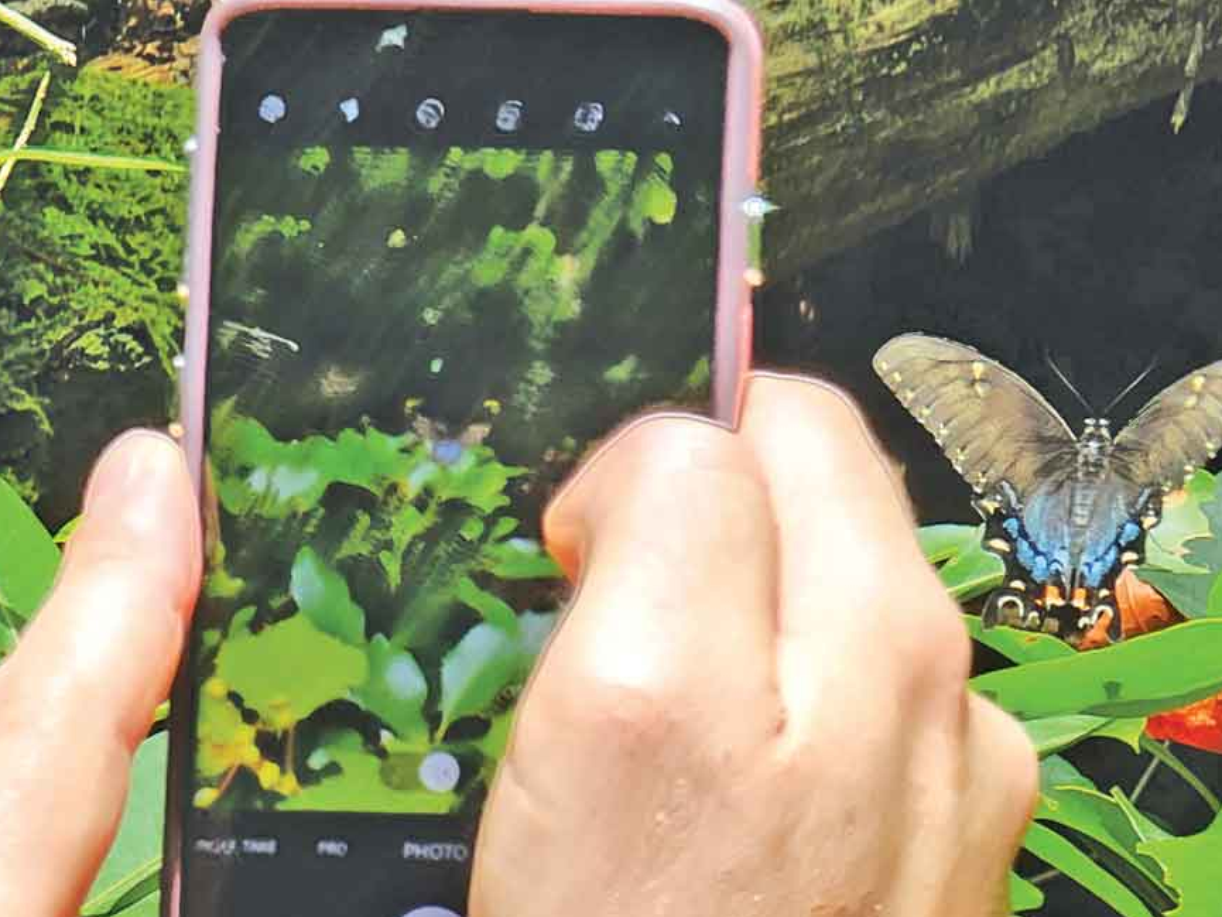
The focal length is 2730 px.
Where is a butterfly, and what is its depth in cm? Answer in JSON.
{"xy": [1065, 469], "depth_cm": 64.3}
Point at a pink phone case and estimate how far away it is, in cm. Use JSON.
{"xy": [198, 300], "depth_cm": 40.6}
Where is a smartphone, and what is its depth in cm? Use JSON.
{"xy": [410, 471], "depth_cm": 40.7}
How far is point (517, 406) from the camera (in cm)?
40.7
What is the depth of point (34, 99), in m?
0.630
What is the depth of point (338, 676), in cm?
40.6
